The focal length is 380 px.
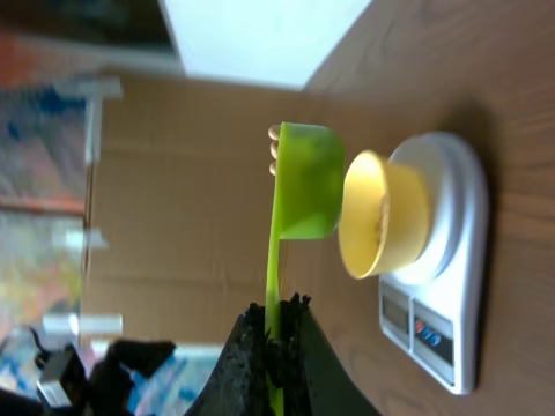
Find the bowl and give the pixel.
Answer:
(379, 214)

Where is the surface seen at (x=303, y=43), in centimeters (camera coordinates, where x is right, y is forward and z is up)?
(5.5, 80.7, 35.5)

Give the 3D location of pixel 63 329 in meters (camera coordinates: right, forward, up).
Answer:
(-0.640, 1.091, -0.364)

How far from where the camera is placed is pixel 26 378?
1.08 meters

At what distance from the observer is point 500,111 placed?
30.7cm

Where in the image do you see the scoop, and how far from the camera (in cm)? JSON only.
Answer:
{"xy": [309, 179], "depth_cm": 12.6}

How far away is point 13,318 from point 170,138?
0.71m

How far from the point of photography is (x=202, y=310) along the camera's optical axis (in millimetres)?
1135

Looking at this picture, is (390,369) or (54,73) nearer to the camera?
(390,369)

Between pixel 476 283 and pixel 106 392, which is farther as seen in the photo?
pixel 106 392

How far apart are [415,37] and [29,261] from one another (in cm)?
115.2

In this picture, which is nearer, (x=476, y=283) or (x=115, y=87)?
(x=476, y=283)

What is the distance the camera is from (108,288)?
3.615ft

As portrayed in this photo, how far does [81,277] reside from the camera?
1.09m

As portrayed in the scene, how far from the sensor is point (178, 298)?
44.30 inches

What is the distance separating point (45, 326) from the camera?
108.6cm

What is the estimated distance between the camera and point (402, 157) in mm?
377

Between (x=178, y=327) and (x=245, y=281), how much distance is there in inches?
9.71

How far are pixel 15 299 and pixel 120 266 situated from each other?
0.32 metres
